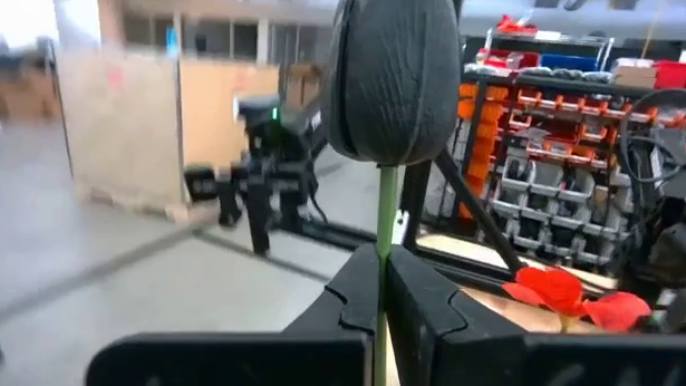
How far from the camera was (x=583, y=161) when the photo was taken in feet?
6.09

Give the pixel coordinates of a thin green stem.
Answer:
[380, 235]

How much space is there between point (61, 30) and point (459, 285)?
5.60m

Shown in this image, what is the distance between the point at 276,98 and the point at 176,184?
2195mm

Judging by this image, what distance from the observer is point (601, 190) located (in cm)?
184.4

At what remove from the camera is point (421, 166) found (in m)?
0.60

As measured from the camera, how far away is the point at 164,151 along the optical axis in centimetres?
244.6

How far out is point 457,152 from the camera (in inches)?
96.90

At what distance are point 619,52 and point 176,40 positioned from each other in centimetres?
394.6

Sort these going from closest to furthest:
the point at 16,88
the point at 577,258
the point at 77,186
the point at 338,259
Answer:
the point at 577,258
the point at 338,259
the point at 77,186
the point at 16,88

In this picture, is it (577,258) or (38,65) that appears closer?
(577,258)

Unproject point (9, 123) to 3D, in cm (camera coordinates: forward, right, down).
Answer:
(421.2, -388.7, -81.3)

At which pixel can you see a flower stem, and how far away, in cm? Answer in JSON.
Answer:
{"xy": [380, 272], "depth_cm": 8.6}

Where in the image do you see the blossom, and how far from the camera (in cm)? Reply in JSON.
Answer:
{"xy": [392, 71], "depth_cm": 8.4}

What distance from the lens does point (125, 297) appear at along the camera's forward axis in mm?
1775

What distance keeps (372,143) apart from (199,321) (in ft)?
5.96

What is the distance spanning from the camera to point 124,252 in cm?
214.1

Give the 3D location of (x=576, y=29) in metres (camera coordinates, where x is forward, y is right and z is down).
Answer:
(3.586, 2.315, -1.621)

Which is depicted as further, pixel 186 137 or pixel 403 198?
pixel 186 137

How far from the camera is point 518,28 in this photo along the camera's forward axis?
3.50 meters
